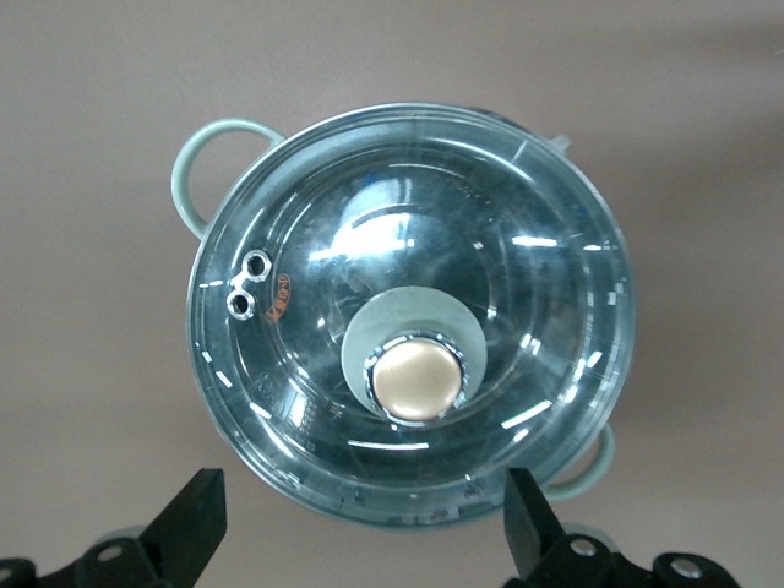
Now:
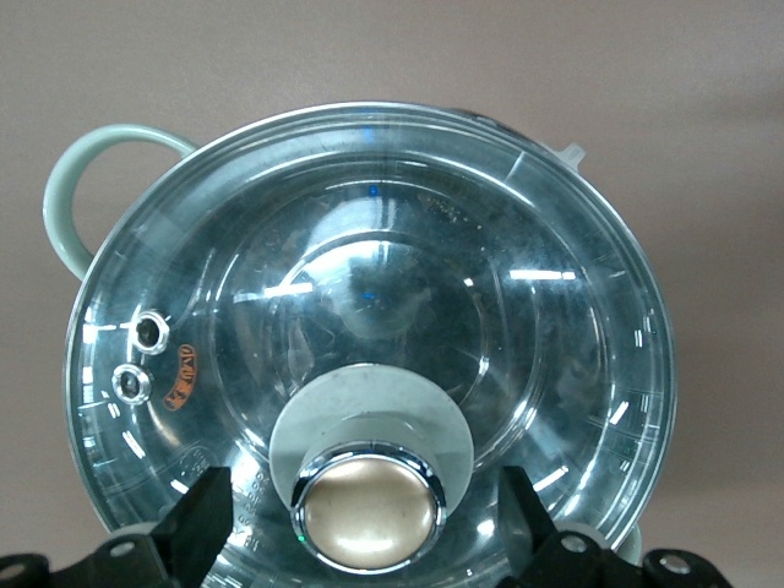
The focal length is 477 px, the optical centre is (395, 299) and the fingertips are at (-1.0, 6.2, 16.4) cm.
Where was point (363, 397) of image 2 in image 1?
[409, 309]
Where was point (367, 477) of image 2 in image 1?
[416, 355]
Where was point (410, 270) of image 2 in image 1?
[434, 235]
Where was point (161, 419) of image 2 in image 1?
[261, 331]
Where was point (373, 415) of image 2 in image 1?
[416, 321]
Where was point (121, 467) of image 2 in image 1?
[232, 376]
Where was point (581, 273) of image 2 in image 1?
[566, 235]
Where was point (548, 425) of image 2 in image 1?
[540, 359]
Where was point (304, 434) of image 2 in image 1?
[368, 335]
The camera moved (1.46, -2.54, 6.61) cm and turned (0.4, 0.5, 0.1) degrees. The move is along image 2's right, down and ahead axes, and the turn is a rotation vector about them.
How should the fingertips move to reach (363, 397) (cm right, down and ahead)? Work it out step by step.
Same point in image 1: (409, 309)
Lens distortion: small
With the camera's turn undone = (409, 309) rotated by (-0.4, -0.5, -0.1) degrees = (405, 312)
Shift in y = 312 - 397 = -85 px
Pixels from centre = 312 - 299 = 13 px
Depth = (focal length * move down - pixels from centre * move ahead) / shift = (477 * (-2.54) - 13 * 6.61) / (-85) = (-1211.58 - 85.93) / (-85) = -1297.51 / (-85) = 15.3 cm
Right of the camera = (x - centre x) * depth / focal length = (363 - 395) * 15.3 / 477 = -1.0 cm
Down from the camera = (y - centre y) * depth / focal length = (397 - 299) * 15.3 / 477 = 3.1 cm
Offset = (right, down, depth) - fingertips = (-1.0, 3.1, 15.3) - (-1.0, 6.2, 16.4) = (0.0, -3.1, -1.1) cm
Between the fingers? no
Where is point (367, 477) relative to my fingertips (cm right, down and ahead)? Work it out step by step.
Same point in image 1: (416, 355)
Lens distortion: small
With the camera's turn undone = (416, 355) rotated by (-0.4, -0.5, -0.1) degrees = (412, 358)
Shift in y = 358 - 477 = -119 px
Pixels from centre = 358 - 299 = 59 px
Depth = (focal length * move down - pixels from centre * move ahead) / shift = (477 * (-2.54) - 59 * 6.61) / (-119) = (-1211.58 - 389.99) / (-119) = -1601.57 / (-119) = 13.5 cm
Right of the camera = (x - centre x) * depth / focal length = (367 - 395) * 13.5 / 477 = -0.8 cm
Down from the camera = (y - centre y) * depth / focal length = (477 - 299) * 13.5 / 477 = 5.0 cm
Offset = (right, down, depth) - fingertips = (-0.8, 5.0, 13.5) - (-1.0, 6.2, 16.4) = (0.2, -1.2, -2.9) cm
Between the fingers? maybe
